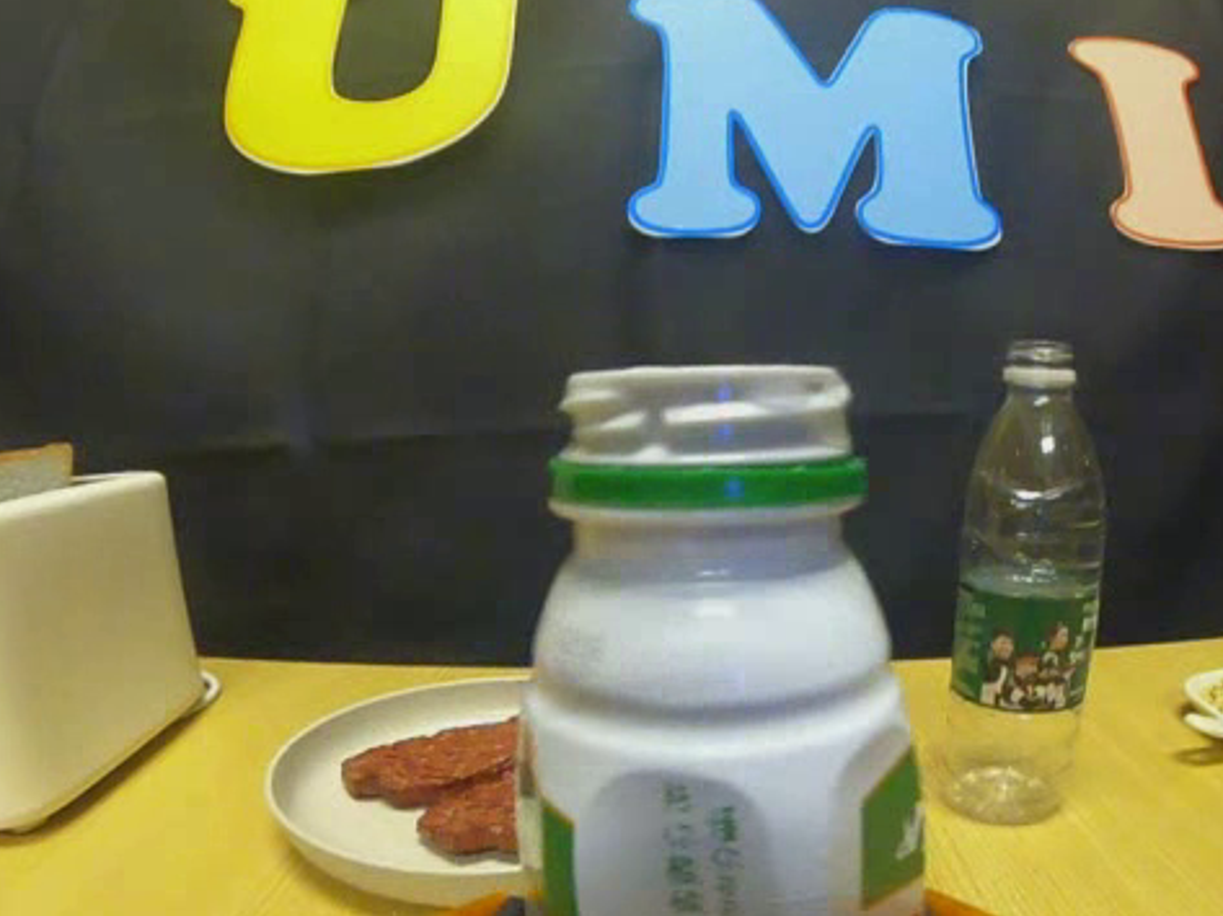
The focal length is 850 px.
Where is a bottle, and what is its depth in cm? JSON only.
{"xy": [720, 774], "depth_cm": 9.0}
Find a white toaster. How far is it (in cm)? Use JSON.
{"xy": [9, 606], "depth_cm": 24.8}
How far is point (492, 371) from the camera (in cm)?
61.3
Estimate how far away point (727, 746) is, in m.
0.090
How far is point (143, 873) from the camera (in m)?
0.225
